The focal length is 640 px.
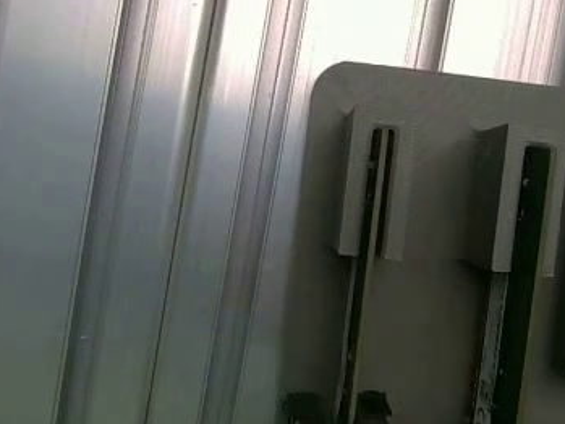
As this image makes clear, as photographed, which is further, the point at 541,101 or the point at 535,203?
the point at 541,101

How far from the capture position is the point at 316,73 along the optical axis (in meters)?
0.174

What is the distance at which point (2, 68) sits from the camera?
17.4 centimetres

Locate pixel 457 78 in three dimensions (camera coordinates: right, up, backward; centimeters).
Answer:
(4.7, 3.6, -16.9)

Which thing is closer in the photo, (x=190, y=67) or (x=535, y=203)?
(x=535, y=203)

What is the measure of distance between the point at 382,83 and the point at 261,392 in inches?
3.56

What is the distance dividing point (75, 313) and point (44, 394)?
0.078 ft

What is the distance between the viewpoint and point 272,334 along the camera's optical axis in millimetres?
176

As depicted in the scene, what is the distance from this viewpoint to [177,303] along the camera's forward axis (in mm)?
176

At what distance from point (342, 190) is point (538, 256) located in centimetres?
4.7

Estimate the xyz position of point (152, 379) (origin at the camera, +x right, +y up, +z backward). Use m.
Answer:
(-0.036, -0.046, -0.176)

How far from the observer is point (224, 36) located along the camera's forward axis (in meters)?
0.175

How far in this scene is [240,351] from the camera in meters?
0.176

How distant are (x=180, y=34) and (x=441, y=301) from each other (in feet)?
0.331

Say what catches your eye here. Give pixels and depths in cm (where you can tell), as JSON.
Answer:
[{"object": "ram", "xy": [345, 355]}, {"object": "grey holder", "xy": [431, 240], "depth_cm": 16.8}]

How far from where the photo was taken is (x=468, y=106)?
0.169 metres

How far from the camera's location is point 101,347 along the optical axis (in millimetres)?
176
